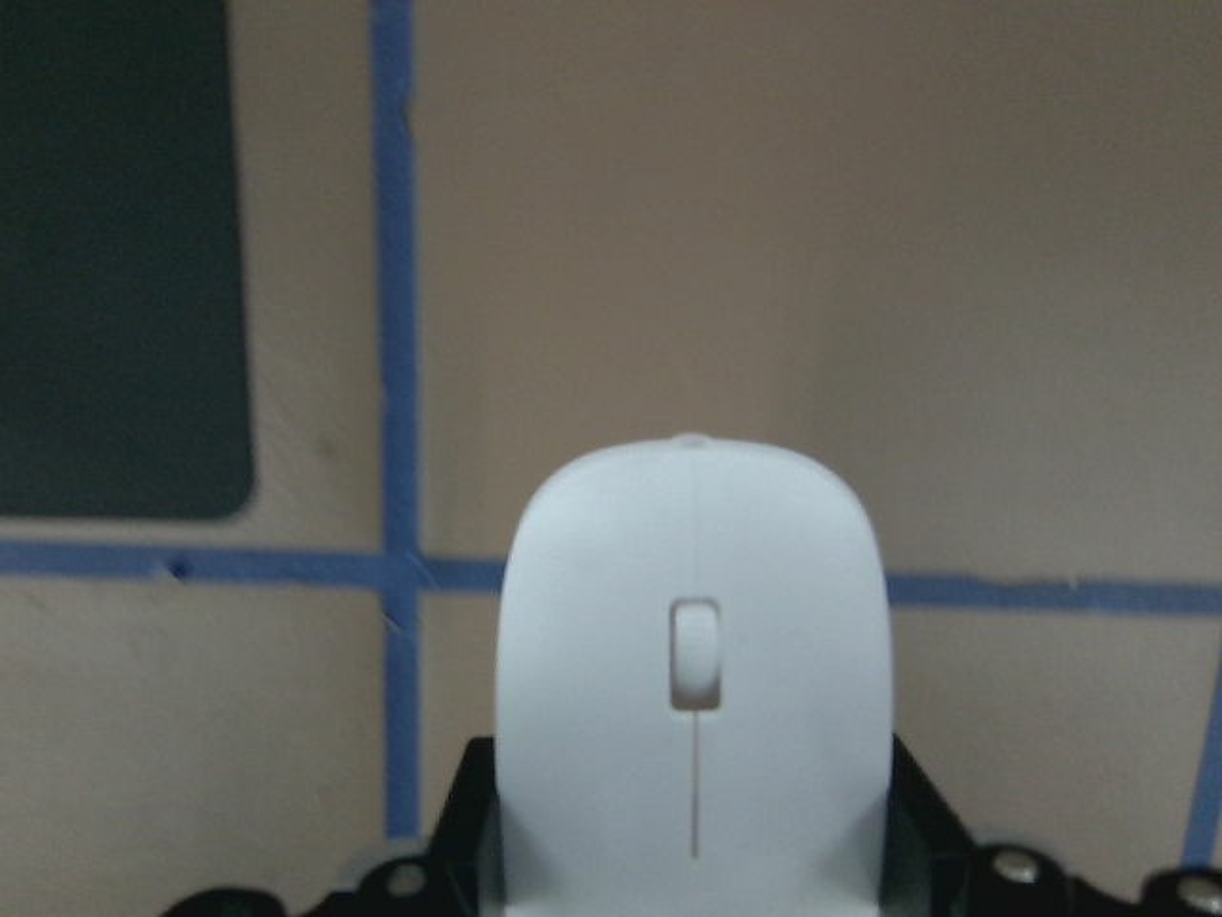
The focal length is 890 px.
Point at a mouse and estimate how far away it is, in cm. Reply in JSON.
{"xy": [694, 635], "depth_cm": 13.1}
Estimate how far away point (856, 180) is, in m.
0.227
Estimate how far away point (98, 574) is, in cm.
23.6
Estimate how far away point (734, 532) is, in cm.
13.2
